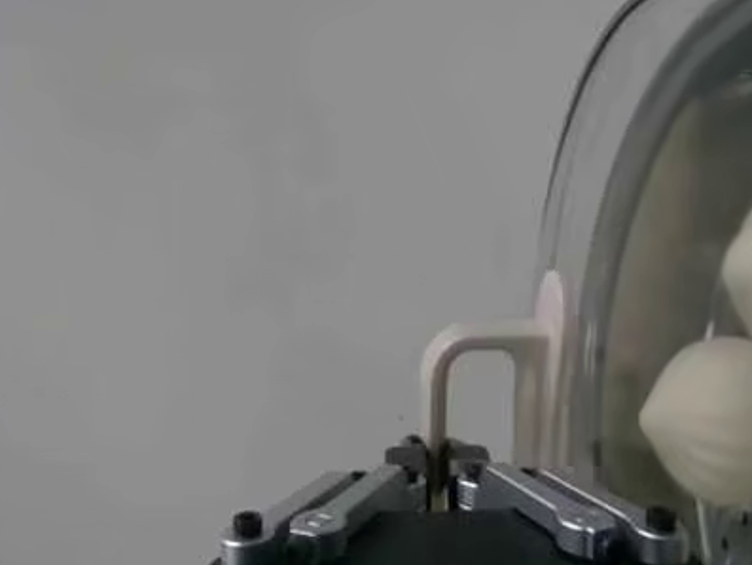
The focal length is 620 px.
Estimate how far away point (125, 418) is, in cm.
57.9
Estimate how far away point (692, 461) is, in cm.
27.9
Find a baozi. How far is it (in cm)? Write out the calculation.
Position in the image: (718, 410)
Endpoints: (716, 338), (716, 503)
Apparent span = 503 - 338 = 165 px
Physical span ≈ 7.5 cm
Distance = focal length * physical span / apparent span = 620 * 7.5 / 165 = 28.2 cm
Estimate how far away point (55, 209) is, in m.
0.56
